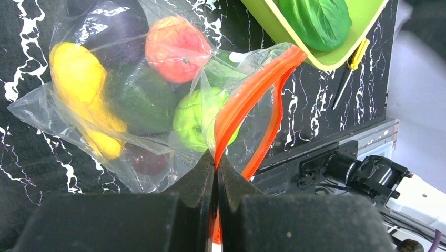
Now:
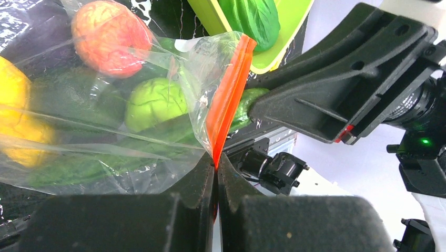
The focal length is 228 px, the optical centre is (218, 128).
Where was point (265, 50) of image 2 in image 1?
[335, 48]
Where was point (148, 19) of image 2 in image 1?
[219, 35]
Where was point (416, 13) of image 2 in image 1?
out of view
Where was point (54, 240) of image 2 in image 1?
on the gripper
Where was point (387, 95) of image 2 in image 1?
out of view
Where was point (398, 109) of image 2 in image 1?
out of view
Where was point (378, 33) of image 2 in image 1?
out of view
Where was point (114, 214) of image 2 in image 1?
on the gripper
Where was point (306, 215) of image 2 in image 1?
on the gripper
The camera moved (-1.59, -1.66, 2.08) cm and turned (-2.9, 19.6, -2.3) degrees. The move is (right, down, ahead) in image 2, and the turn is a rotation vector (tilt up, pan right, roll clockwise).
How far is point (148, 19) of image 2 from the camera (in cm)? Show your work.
Match in image 1: (219, 35)
Lens distortion: small
Without the rotation = (219, 35) rotated by (2.9, -19.6, 2.3) degrees = (141, 14)
Shift in x = 141 - 148 = -7 px, too small to triangulate
Depth by eye ~ 29.8 cm
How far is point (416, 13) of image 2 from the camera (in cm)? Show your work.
Match in image 1: out of view, so can't triangulate
Depth by eye ~ 15.8 cm
